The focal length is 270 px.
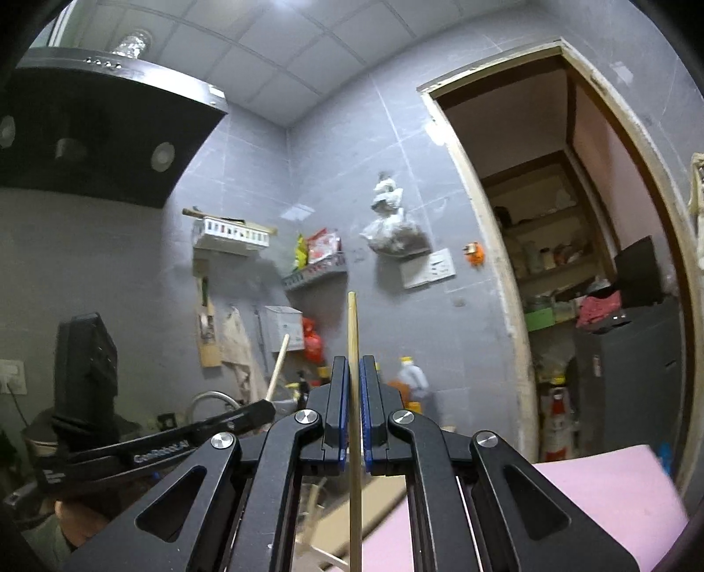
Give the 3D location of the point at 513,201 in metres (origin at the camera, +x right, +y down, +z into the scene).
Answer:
(1.284, -0.722, 1.750)

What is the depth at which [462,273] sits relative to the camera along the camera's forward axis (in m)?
0.755

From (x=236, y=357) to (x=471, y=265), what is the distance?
762 millimetres

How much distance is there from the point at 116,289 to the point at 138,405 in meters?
0.324

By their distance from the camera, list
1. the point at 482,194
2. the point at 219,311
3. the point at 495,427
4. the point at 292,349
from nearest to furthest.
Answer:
the point at 495,427
the point at 482,194
the point at 219,311
the point at 292,349

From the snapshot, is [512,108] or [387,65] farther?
[512,108]

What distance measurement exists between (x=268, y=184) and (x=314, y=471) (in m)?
1.254

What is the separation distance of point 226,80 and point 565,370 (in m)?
2.557

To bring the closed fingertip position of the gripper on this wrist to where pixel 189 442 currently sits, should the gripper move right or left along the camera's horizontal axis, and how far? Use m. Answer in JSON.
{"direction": "left", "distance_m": 0.082}

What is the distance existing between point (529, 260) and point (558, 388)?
0.933 meters

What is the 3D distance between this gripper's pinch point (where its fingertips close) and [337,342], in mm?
904

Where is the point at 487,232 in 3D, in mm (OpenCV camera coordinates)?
(413, -184, 717)

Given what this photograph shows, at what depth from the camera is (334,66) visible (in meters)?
0.970

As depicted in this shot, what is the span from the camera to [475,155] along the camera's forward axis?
177.7 cm

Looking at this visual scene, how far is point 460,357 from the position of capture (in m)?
0.739

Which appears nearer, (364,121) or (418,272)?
(418,272)

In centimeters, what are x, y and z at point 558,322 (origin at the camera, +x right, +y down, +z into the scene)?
(142.7, 19.3, 143.2)

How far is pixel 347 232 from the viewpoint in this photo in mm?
1022

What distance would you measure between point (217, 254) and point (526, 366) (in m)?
1.041

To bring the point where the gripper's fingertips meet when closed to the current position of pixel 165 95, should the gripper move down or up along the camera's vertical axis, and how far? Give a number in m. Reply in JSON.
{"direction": "up", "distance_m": 0.426}

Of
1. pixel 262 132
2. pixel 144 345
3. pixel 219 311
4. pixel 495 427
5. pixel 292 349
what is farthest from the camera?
pixel 262 132

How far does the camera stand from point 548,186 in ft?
5.091

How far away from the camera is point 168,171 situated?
566 mm

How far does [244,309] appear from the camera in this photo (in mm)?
887

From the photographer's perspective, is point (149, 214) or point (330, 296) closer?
point (149, 214)

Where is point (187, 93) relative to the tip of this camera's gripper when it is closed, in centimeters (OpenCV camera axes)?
(-33.6, -45.2, 23.8)

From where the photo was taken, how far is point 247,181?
1032mm
